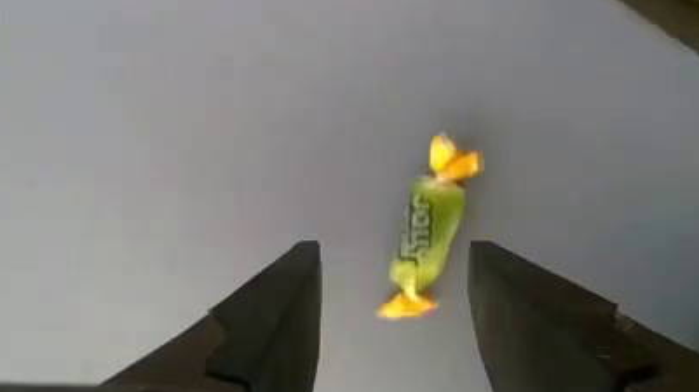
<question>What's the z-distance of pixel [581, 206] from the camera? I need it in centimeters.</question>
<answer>17.1</answer>
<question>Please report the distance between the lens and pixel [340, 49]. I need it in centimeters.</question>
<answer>16.6</answer>
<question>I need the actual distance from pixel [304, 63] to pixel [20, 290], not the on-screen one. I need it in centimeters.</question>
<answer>11.6</answer>
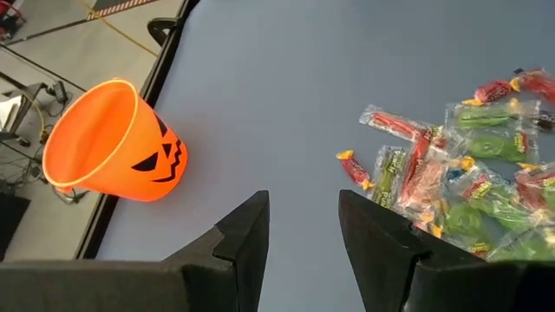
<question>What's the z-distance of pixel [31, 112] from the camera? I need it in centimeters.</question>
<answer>253.9</answer>
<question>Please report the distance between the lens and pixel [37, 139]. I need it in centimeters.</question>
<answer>229.7</answer>
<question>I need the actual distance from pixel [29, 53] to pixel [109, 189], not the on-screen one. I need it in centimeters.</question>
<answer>430.4</answer>
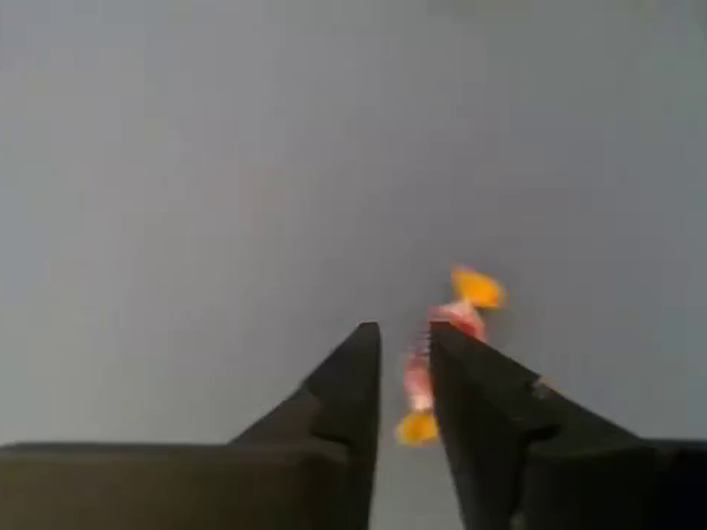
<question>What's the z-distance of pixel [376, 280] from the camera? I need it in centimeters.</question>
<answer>15.2</answer>
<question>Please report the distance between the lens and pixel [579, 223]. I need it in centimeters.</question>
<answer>15.3</answer>
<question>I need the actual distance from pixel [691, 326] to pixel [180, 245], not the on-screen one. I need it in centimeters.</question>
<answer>16.8</answer>
